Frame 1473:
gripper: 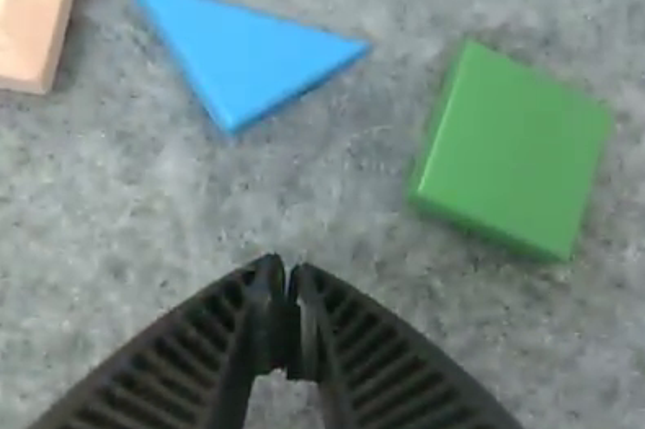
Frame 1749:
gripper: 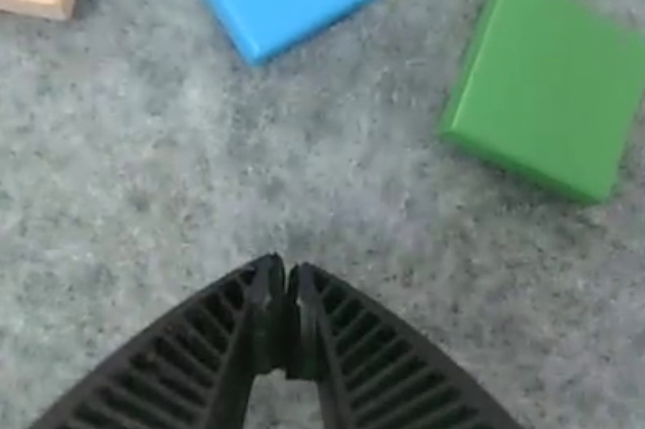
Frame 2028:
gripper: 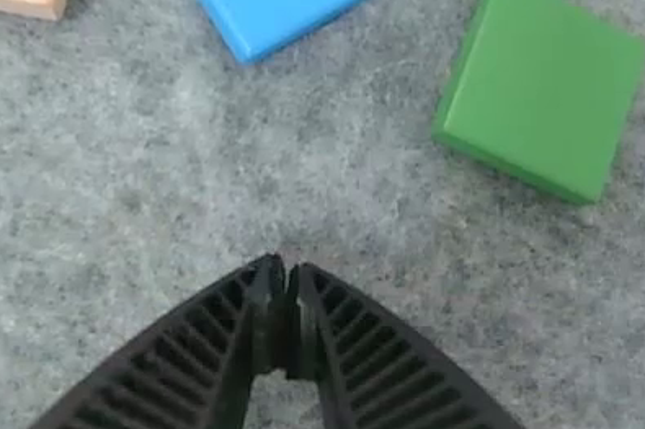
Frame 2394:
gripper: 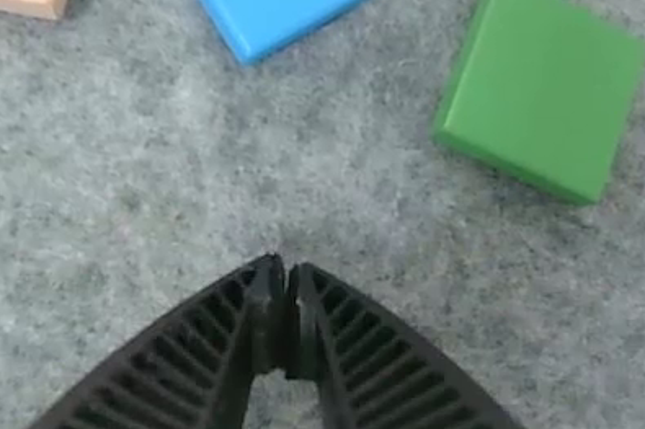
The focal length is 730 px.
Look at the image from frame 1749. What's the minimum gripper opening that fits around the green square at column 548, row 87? Around 1.4 in
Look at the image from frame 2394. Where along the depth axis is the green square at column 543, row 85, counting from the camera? Around 5.6 in
